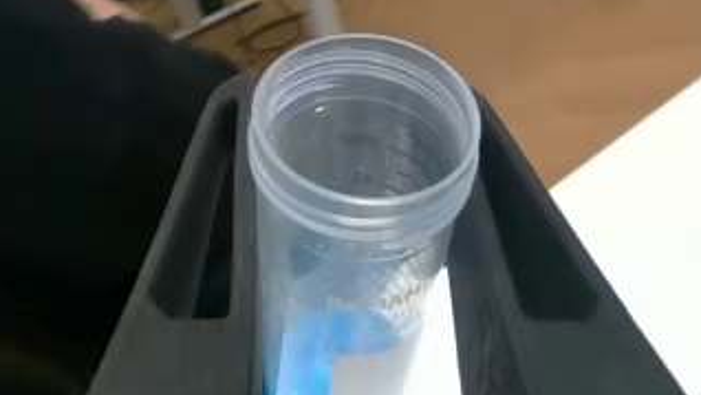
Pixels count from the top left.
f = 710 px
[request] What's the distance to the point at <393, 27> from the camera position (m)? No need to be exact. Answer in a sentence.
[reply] I'd say 2.3m.
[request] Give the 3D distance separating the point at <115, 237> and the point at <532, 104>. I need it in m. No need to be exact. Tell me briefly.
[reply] approx 1.5m
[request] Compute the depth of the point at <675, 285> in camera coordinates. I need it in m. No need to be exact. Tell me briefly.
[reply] Roughly 0.4m from the viewpoint.
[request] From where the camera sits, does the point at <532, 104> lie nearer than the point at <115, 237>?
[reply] No.
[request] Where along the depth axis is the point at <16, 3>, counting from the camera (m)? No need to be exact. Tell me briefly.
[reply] Depth: 0.4m.
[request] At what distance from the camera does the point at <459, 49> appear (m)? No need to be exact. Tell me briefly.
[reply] Depth: 2.1m.
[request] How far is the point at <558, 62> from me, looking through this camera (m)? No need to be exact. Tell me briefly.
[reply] Roughly 1.9m.
